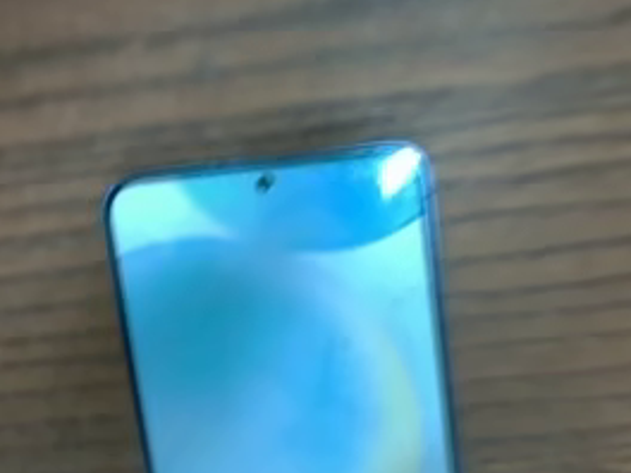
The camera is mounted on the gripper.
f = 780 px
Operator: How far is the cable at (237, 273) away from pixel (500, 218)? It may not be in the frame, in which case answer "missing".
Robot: missing
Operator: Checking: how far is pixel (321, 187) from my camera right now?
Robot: 18.1 cm
